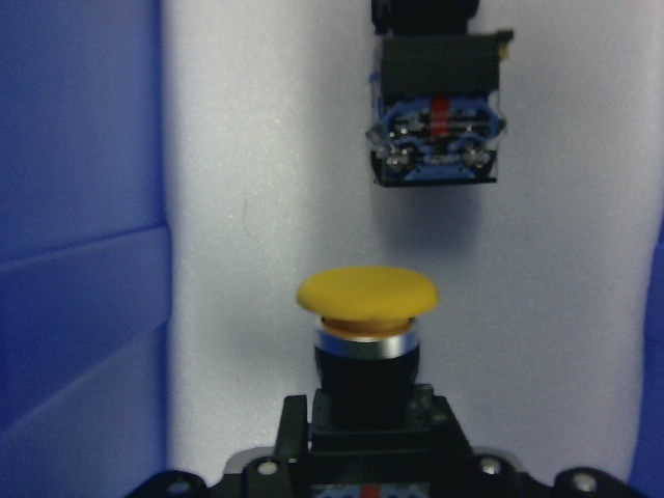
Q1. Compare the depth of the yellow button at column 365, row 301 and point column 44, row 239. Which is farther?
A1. The yellow button at column 365, row 301

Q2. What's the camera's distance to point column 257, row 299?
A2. Approximately 0.180 meters

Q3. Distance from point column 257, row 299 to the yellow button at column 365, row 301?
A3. Approximately 0.056 meters

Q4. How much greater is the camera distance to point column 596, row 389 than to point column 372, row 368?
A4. Approximately 0.050 meters

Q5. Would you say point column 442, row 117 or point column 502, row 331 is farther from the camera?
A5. Point column 502, row 331

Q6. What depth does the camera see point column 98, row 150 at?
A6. Approximately 0.134 meters

